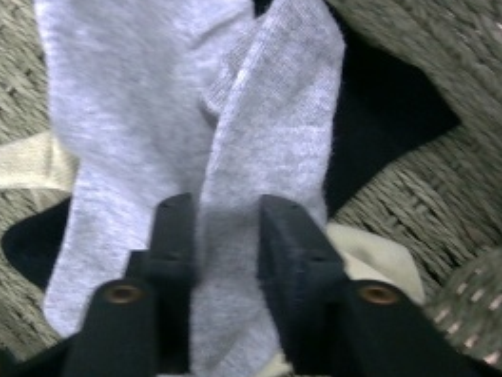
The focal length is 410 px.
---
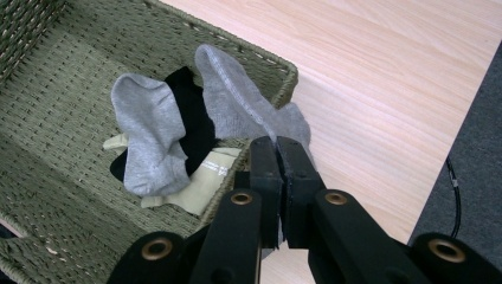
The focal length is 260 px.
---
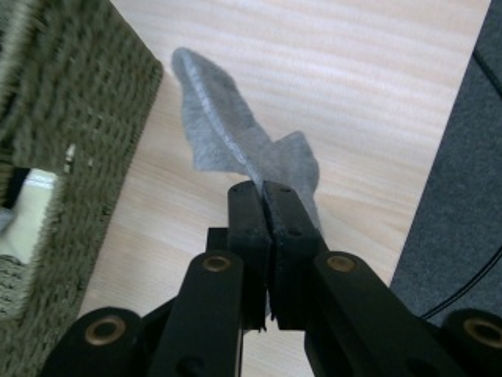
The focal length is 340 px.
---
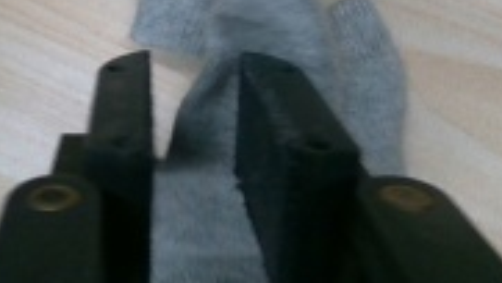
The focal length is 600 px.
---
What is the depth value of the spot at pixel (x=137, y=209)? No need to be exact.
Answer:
78 mm.
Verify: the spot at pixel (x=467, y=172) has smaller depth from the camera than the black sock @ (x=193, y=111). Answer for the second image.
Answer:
No.
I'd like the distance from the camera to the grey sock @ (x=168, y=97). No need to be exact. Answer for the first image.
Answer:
114 mm.
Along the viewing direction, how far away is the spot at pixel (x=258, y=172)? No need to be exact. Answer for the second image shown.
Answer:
83 mm.
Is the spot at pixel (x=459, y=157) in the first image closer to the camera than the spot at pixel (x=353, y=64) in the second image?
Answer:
Yes.
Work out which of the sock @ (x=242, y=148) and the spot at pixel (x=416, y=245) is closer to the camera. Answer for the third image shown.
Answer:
The sock @ (x=242, y=148).
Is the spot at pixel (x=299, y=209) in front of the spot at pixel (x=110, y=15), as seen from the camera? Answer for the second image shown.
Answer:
Yes.
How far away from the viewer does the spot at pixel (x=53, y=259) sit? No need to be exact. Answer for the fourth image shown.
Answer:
61 mm.
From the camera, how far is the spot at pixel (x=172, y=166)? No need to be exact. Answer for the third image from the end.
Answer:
269 mm.
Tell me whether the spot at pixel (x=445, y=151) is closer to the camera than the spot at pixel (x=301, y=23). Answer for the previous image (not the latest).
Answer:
No.
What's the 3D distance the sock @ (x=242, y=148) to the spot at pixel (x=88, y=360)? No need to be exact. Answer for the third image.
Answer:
99 mm.
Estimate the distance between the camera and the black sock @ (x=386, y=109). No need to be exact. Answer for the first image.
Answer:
161 mm.
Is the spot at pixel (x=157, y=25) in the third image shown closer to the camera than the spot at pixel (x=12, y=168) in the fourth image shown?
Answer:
No.
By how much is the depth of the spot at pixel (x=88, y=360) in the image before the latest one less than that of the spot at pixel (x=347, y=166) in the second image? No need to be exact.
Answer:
260 mm.
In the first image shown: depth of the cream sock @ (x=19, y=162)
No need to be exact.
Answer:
111 mm.
